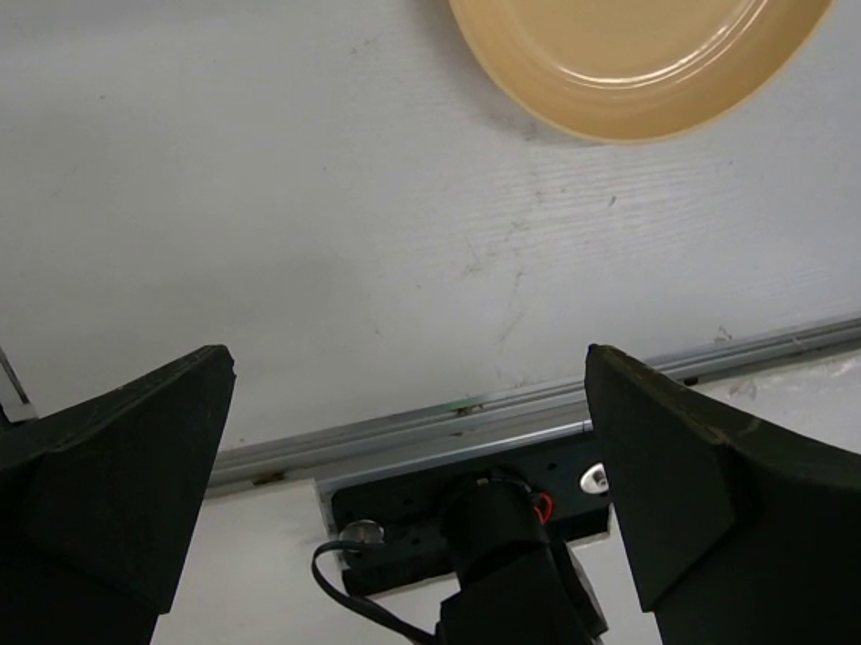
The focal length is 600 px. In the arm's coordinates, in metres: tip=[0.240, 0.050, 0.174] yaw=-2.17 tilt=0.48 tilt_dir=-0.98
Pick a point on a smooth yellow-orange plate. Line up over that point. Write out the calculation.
Smooth yellow-orange plate: pixel (626, 28)
Where the gripper would land: (352, 184)
Gap right in the picture ≈ 0.132 m
Gap up in the picture ≈ 0.069 m
Picture right, in the arm's axes = (cos(yaw), sin(yaw)) = (cos(-2.17), sin(-2.17)) = (-0.564, -0.826)
Picture up, in the arm's axes = (-sin(yaw), cos(yaw)) = (0.826, -0.564)
Move = gap right * picture right + gap up * picture up = 0.132 * (-0.564, -0.826) + 0.069 * (0.826, -0.564) = (-0.017, -0.148) m
Goal = tip + move = (0.240, 0.050) + (-0.017, -0.148) = (0.223, -0.098) m
Distance to move = sqrt((-0.017)^2 + (-0.148)^2) = 0.149 m
Lined up before the move (within 0.02 m)? 0.149 >= 0.02, so no
